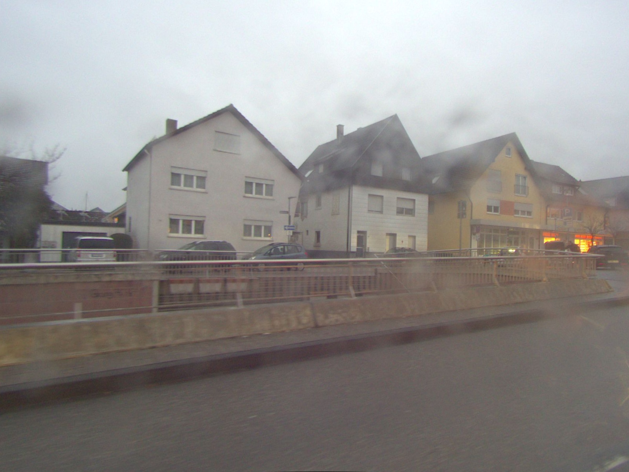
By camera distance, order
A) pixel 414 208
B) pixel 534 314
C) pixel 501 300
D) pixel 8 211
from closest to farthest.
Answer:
pixel 534 314
pixel 501 300
pixel 8 211
pixel 414 208

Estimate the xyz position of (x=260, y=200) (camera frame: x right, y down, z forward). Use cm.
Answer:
(-367, -234, 2678)

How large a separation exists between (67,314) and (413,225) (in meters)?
29.0

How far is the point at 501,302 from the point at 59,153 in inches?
582

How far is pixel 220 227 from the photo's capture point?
25191mm

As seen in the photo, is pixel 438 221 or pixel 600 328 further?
pixel 438 221

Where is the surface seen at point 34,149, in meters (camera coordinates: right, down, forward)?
(-9.30, -2.76, 13.10)

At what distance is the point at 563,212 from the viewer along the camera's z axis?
2742 centimetres

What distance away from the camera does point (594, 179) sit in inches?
1036

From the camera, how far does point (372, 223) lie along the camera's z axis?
32.9 meters

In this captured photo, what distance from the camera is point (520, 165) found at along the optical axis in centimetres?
4029

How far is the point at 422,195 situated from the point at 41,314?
101 ft

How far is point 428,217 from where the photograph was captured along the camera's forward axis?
4137 centimetres

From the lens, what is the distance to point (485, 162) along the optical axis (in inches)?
1470

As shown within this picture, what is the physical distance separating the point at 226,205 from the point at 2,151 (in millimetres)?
13820

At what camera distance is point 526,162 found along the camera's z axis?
40165 mm

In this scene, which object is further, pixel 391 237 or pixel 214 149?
pixel 391 237

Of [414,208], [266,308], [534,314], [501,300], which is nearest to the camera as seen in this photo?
[534,314]

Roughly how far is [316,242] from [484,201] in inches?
673

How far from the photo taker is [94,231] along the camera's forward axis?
2547 centimetres

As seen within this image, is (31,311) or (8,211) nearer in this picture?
(31,311)

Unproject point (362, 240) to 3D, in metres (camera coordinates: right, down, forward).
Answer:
(4.07, 0.32, 32.89)

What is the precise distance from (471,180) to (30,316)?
34533 millimetres
